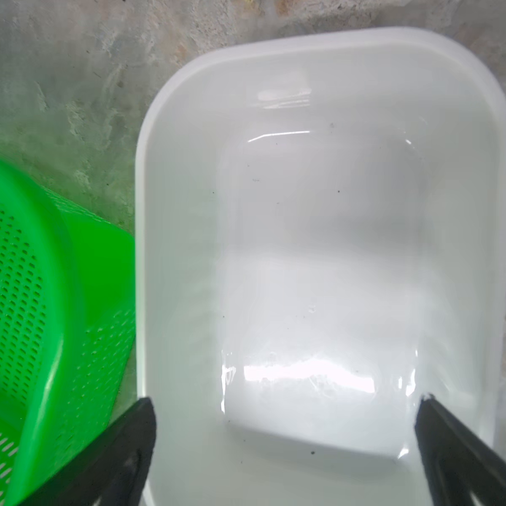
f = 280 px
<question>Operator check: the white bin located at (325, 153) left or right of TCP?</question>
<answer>The answer is right.</answer>
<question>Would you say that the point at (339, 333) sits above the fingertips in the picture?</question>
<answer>Yes.</answer>
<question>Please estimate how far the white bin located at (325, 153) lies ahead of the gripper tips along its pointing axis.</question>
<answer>Still 5.0in.</answer>
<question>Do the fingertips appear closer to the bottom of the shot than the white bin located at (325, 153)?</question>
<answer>Yes.</answer>
